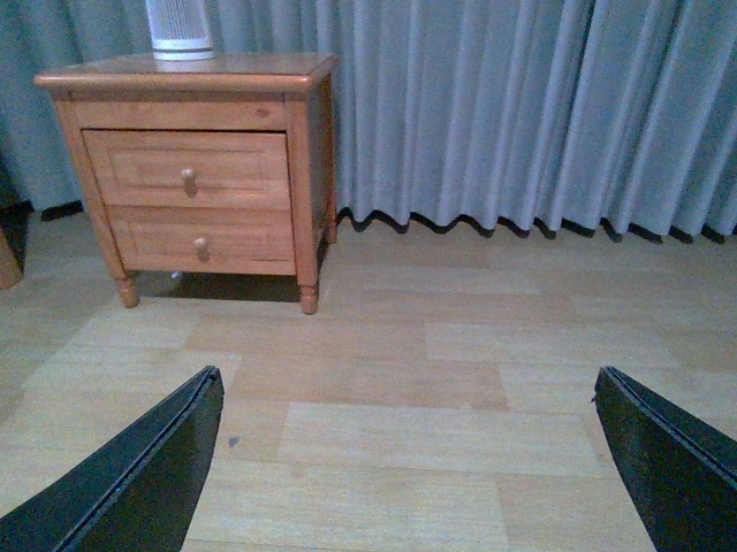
Q1. Tell me the distance from the viewpoint to point (435, 496). [inches]
A1. Maybe 26.0 inches.

Q2. In this image, is point (595, 238) over 20 inches away from the camera?
A2. Yes

Q3. how far point (595, 238) from point (389, 323)
[inches]
A3. Just about 28.6 inches.

Q4. distance camera point (409, 406)
[inches]
A4. Approximately 32.0 inches.

Q5. Find out if point (386, 101) is farther than 20 inches from the camera
A5. Yes

Q6. Estimate the real-world distance between point (435, 496) and point (386, 101). [inches]
A6. approx 32.4 inches

Q7. Please estimate how far point (36, 414) lies from point (409, 406). [inches]
A7. ~25.3 inches

Q8. Say the depth of point (214, 515). [inches]
A8. About 24.7 inches.

